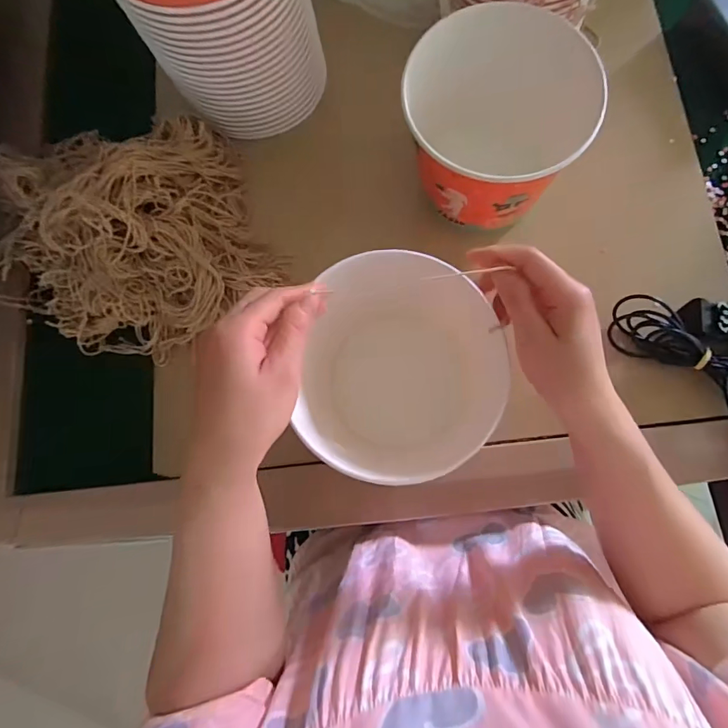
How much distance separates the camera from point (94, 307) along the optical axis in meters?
0.450

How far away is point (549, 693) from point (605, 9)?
2.182 feet

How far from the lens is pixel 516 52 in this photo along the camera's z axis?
353 mm

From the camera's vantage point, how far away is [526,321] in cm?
28.9

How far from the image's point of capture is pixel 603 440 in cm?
29.2

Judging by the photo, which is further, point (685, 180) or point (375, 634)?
point (685, 180)

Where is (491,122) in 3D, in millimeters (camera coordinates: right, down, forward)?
(120, -228, 399)

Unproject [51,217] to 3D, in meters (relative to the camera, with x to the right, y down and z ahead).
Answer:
(-0.276, -0.133, 0.414)

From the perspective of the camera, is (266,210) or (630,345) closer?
(630,345)

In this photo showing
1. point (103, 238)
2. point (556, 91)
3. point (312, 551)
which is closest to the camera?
point (556, 91)

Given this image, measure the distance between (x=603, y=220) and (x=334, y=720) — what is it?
52.9 centimetres

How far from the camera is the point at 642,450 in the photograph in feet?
0.968

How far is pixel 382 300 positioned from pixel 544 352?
174mm

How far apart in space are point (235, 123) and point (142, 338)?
245mm

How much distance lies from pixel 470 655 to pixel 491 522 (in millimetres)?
166

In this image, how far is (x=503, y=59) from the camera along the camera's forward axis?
14.06 inches

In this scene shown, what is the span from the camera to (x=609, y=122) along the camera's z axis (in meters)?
0.491

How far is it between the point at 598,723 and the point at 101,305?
490 mm

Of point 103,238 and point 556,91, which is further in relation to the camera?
point 103,238

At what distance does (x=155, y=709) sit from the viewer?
322mm

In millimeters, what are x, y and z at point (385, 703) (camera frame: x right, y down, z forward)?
(14, 192, 272)

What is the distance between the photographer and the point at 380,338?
16.88 inches

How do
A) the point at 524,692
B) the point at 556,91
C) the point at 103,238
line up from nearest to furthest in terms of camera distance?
the point at 524,692
the point at 556,91
the point at 103,238
